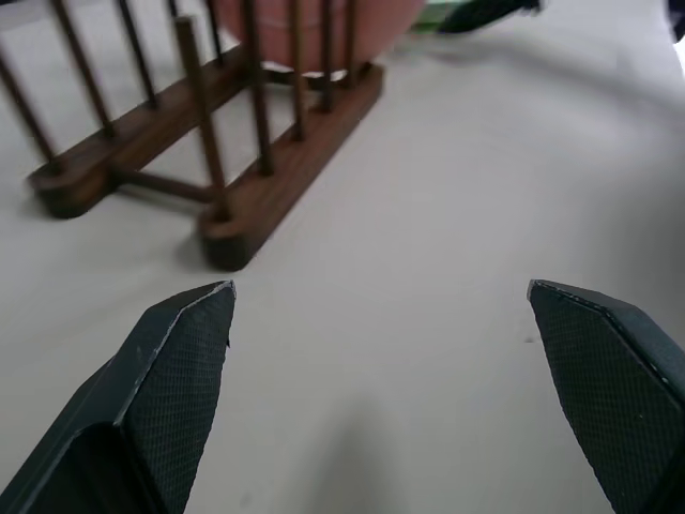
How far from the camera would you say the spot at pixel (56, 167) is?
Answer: I'd say 21.6 centimeters.
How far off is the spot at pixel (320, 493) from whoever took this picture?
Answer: 12.3 centimeters.
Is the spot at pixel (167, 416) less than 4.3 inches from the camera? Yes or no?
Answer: Yes
